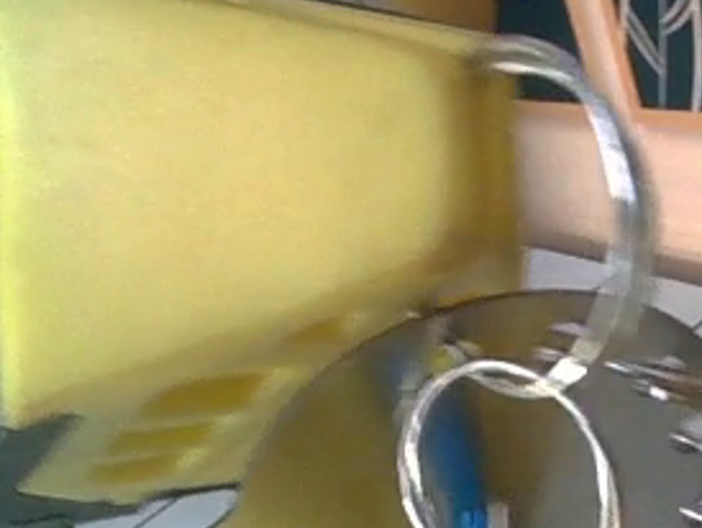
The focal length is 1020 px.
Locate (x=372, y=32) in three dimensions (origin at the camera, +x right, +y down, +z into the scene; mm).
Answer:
(2, -16, 71)

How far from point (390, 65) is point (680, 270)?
0.654 meters

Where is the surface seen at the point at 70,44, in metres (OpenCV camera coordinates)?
(-0.019, -0.015, 0.074)

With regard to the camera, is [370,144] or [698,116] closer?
[370,144]

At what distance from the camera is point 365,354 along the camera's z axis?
3.21 inches

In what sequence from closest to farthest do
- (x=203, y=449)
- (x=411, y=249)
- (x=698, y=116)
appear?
(x=411, y=249)
(x=203, y=449)
(x=698, y=116)

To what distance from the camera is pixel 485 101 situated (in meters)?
0.069

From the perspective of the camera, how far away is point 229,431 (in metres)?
0.090

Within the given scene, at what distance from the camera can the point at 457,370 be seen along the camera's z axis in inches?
3.14

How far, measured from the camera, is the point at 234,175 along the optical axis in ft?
0.230

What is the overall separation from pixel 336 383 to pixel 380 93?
0.092ft

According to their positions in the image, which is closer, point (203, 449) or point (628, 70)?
point (203, 449)

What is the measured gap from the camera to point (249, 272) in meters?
0.070

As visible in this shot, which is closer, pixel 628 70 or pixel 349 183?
pixel 349 183

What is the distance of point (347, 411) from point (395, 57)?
0.109ft

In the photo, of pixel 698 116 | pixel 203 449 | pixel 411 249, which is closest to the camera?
pixel 411 249

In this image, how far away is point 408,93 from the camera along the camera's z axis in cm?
6.8

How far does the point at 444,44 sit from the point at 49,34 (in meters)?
0.028

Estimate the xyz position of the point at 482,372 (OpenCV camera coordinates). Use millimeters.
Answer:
(10, 9, 79)

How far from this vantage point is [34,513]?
10.2 centimetres

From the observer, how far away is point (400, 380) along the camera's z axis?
8.4 centimetres
